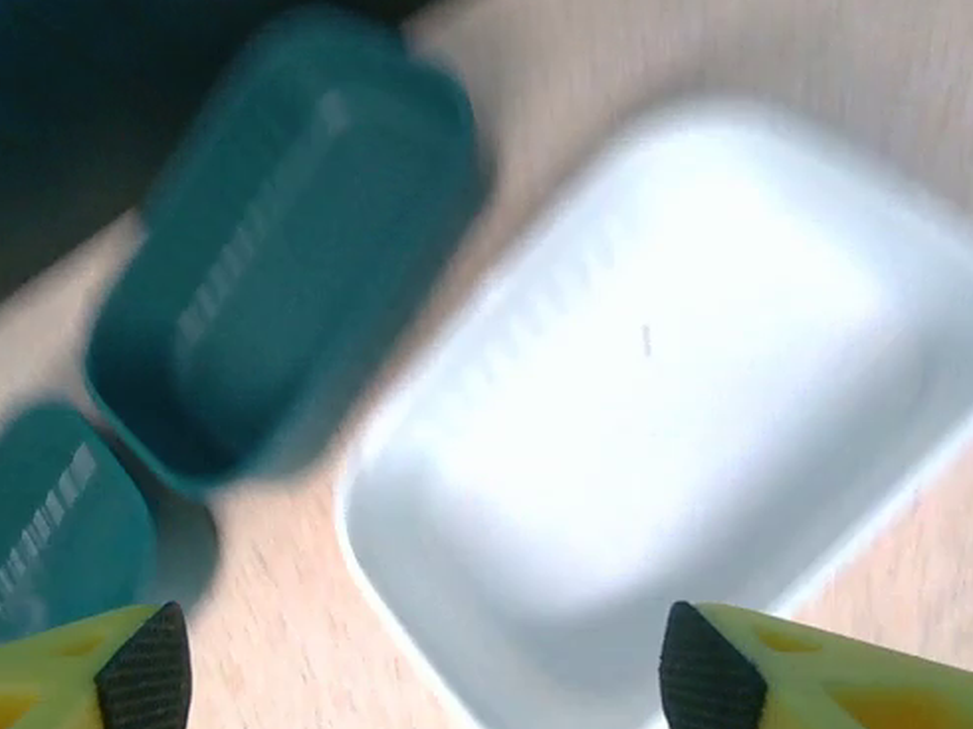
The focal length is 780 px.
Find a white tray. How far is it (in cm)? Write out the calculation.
Pixel: (373, 525)
Edges: (420, 662), (905, 177)
Span in pixels = sqrt((905 - 420)**2 + (662 - 177)**2) = 686 px
True span ~ 27.9 cm
Distance = focal length * true span / span in pixels = 780 * 27.9 / 686 = 31.7 cm
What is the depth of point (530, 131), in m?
0.41
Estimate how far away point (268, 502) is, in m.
0.42
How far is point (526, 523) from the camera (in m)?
0.35
